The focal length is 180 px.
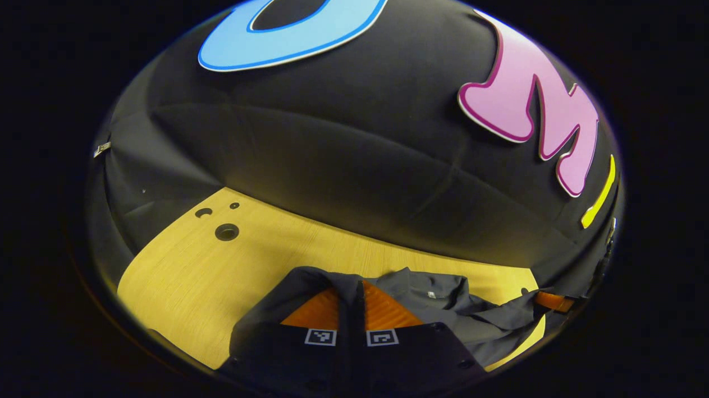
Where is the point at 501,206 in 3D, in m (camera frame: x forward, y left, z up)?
(0.222, -0.241, -0.012)

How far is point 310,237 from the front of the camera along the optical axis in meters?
0.364

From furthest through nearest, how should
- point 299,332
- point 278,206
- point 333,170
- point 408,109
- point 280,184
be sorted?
1. point 278,206
2. point 280,184
3. point 333,170
4. point 408,109
5. point 299,332

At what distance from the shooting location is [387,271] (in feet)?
1.082

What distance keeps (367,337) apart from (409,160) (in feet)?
0.687

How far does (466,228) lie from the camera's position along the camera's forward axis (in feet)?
0.927

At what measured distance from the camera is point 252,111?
194 millimetres

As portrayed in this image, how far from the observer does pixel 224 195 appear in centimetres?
40.1

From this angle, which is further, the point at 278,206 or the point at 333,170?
the point at 278,206

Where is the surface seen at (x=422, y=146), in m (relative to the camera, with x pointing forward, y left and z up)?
(0.194, -0.081, 0.071)

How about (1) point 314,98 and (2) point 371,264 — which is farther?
(2) point 371,264

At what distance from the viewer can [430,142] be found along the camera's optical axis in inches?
7.36

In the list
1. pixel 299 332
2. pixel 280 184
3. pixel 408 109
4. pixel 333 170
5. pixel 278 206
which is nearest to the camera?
pixel 299 332

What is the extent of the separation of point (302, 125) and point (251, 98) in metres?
0.092

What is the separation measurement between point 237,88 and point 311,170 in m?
0.189

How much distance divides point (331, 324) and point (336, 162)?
8.41 inches

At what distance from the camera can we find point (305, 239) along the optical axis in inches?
14.06

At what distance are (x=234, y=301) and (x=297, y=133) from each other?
0.997ft

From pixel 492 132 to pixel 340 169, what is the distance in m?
0.208

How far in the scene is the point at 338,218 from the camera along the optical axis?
345mm

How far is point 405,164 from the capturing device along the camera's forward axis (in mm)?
219

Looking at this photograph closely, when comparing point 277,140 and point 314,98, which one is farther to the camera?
point 277,140

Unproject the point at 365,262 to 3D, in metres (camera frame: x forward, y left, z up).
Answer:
(0.341, -0.023, -0.144)
